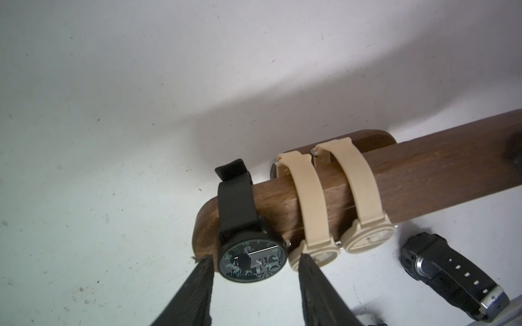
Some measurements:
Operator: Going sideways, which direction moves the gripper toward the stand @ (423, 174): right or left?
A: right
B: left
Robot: A
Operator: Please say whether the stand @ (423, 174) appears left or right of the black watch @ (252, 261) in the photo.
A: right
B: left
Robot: A
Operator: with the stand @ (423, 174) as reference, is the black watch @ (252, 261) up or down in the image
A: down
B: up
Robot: A
